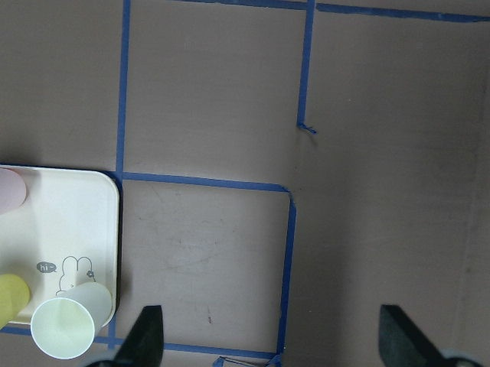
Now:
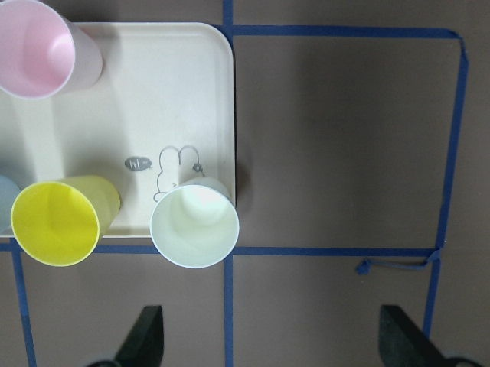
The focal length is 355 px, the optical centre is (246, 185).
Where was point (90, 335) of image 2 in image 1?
out of view
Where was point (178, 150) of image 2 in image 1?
[77, 259]
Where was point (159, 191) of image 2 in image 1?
[60, 289]
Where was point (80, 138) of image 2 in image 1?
[5, 245]
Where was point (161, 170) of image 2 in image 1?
[63, 274]
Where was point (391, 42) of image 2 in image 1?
[236, 193]
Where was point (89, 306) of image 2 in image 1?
out of view
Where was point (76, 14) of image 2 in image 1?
[13, 160]
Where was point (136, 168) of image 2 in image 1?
[45, 271]
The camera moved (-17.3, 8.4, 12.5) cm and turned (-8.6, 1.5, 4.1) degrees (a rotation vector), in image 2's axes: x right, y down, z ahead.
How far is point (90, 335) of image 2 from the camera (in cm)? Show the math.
In image 1: out of view, so can't triangulate
Depth by eye ≈ 43.0 cm
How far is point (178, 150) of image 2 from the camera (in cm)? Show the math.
In image 1: (77, 259)
Lens distortion: small
Corrected for the turn = (77, 259) rotated by (8.6, -1.5, -4.1) degrees = (73, 217)
Shift in x = 73 - 178 = -105 px
Pixels from centre = 73 - 246 = -173 px
Depth = (focal length × move right - pixels from centre × move ahead) / shift = (355 × (-17.3) - (-173) × 12.5) / (-105) = (-6141.5 - (-2162.5)) / (-105) = -3979 / (-105) = 37.9 cm
